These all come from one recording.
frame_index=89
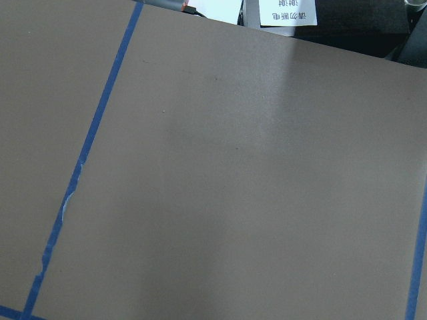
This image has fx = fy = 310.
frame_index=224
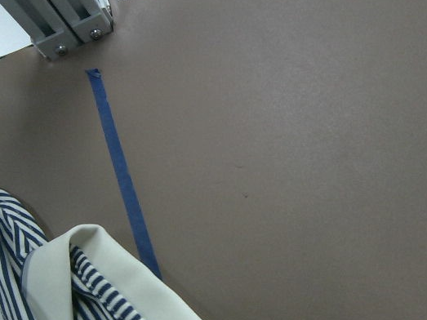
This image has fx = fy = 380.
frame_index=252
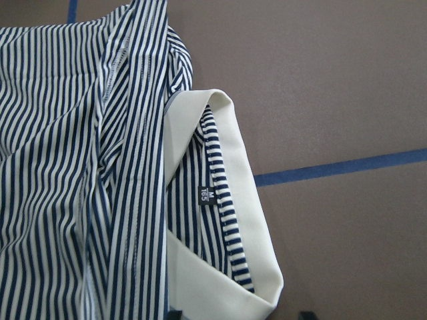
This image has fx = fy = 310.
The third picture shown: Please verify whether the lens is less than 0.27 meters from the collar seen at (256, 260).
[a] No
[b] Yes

b

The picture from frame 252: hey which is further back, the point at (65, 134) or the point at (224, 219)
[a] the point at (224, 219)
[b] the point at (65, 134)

b

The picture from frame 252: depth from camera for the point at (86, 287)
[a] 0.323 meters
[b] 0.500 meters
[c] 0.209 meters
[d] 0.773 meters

c

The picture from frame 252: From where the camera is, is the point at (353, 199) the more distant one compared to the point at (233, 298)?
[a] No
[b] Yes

b

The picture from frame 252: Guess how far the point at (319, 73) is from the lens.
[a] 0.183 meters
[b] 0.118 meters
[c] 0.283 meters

c

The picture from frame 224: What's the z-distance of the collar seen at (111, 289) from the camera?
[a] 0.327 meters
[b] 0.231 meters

b

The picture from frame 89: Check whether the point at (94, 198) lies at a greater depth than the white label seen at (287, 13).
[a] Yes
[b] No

b

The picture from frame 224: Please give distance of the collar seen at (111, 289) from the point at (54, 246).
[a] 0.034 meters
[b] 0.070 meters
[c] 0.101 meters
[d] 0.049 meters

d

